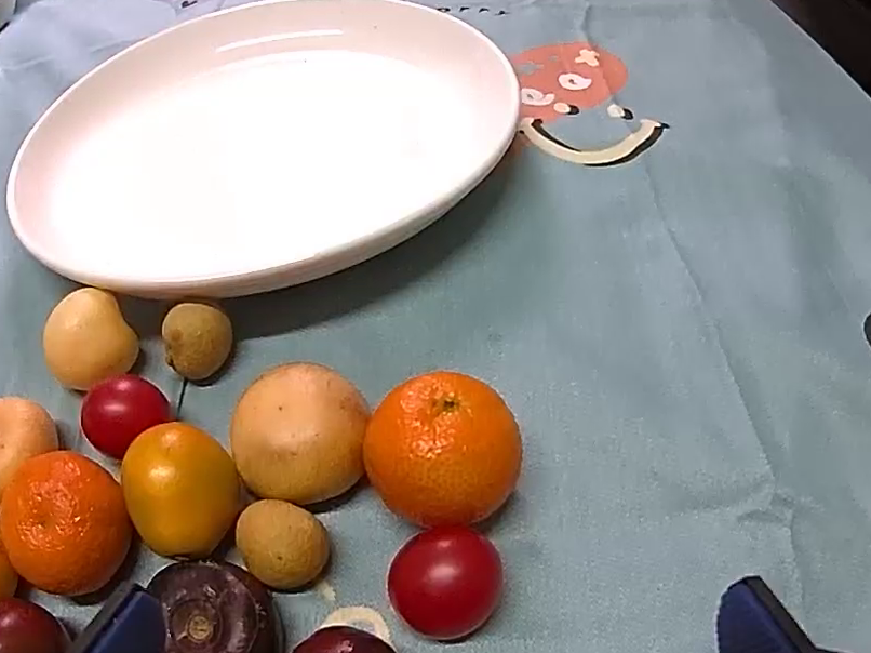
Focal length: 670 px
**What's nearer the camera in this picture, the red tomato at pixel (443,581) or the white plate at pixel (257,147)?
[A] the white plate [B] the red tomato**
[B]

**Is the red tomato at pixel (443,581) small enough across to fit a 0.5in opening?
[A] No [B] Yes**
[A]

